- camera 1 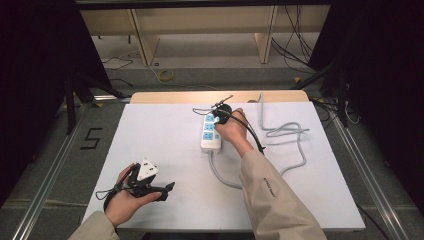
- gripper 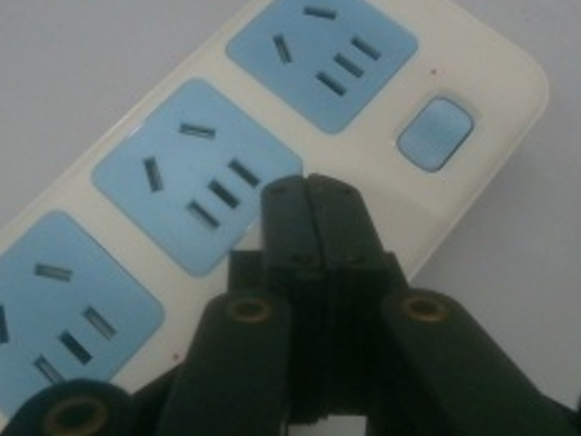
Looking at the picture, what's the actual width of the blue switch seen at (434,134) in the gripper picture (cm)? Around 1.2 centimetres
